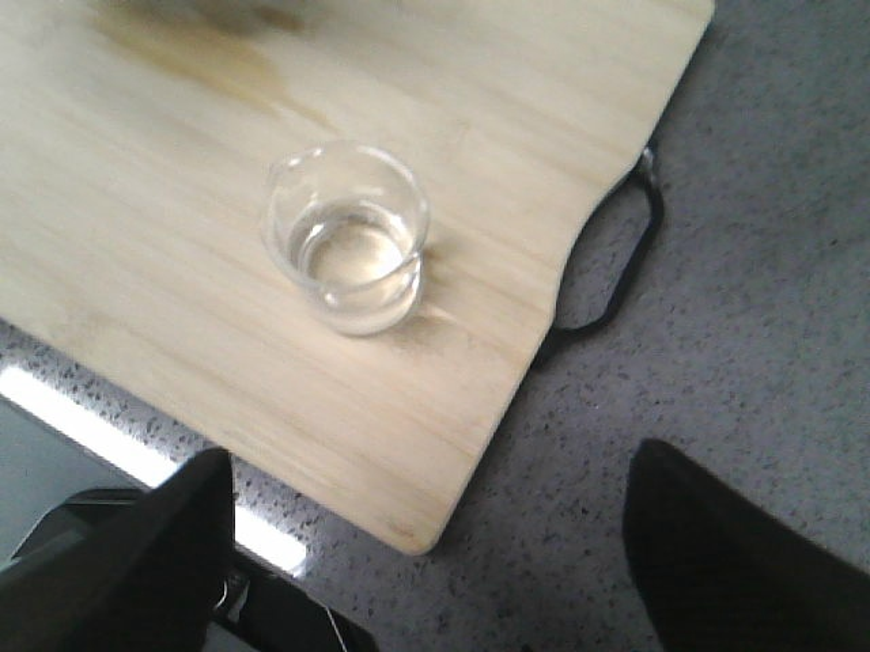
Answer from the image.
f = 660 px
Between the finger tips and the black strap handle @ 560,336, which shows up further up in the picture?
the black strap handle @ 560,336
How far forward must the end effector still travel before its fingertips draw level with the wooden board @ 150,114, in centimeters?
18.0 centimeters
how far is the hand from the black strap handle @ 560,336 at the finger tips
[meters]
0.145 meters
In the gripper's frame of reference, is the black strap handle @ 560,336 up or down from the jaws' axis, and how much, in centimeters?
down 2.6 centimeters
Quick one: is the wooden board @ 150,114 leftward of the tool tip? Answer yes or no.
yes
